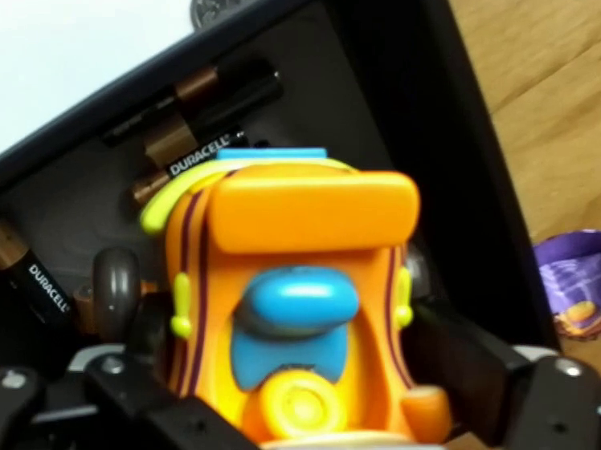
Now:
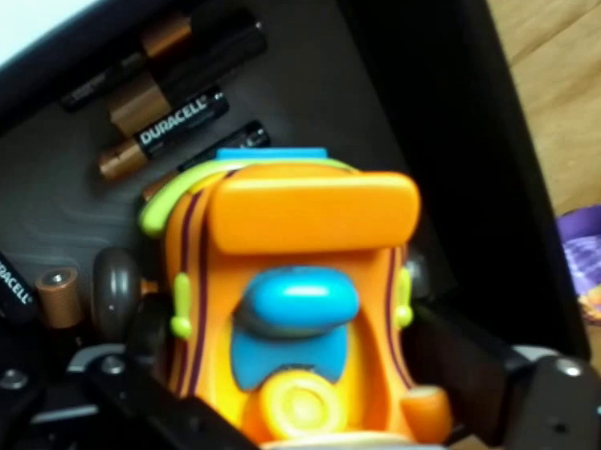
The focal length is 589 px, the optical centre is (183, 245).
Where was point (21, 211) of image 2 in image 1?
[61, 230]
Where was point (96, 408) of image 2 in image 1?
on the gripper
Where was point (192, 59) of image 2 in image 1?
[218, 104]
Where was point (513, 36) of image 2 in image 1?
[501, 83]
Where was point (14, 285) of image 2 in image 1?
[54, 295]
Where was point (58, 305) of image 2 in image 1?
[93, 313]
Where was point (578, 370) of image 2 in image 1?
on the gripper
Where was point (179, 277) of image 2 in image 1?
moved
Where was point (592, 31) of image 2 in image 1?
[572, 79]
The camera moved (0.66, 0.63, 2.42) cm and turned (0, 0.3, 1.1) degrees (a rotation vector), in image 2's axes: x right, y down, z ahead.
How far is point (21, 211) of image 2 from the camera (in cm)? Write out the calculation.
Match in image 1: (61, 230)
Lens distortion: small
Corrected for the turn = (61, 230) rotated by (0, -0.3, -1.1) degrees = (58, 232)
Disparity in x = 58 - 21 = 37 px
Pixels from centre = 58 - 183 = -125 px
Depth = (focal length * move right - pixels from centre * move ahead) / disparity = (589 * 0.66 - (-125) * 2.42) / 37 = (388.74 - (-302.5)) / 37 = 691.24 / 37 = 18.7 cm
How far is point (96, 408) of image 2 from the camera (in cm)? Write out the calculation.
Match in image 1: it moves with the camera, so can't triangulate
Depth ≈ 11.2 cm
